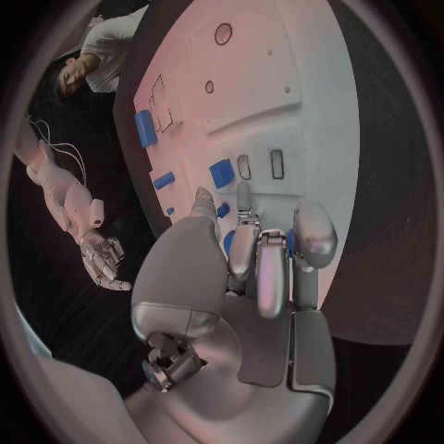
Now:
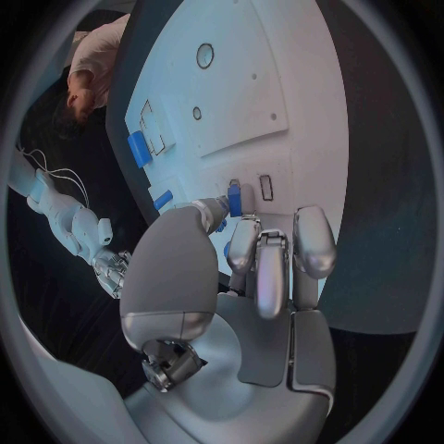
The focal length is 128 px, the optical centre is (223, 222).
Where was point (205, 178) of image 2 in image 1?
[211, 155]
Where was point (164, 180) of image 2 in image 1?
[167, 162]
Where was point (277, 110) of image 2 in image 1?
[291, 83]
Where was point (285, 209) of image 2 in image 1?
[295, 189]
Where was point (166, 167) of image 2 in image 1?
[170, 148]
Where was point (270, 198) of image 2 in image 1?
[280, 176]
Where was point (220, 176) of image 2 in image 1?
[228, 152]
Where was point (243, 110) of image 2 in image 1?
[257, 83]
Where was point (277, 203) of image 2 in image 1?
[287, 183]
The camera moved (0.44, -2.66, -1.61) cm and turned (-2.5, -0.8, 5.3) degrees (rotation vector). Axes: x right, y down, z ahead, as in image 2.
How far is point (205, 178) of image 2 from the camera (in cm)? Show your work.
Same point in image 1: (211, 155)
Lens distortion: too large to triangulate
Estimated depth ≈ 17.3 cm
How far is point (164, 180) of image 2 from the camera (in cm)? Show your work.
Same point in image 1: (167, 162)
Lens distortion: too large to triangulate
Estimated depth ≈ 23.6 cm
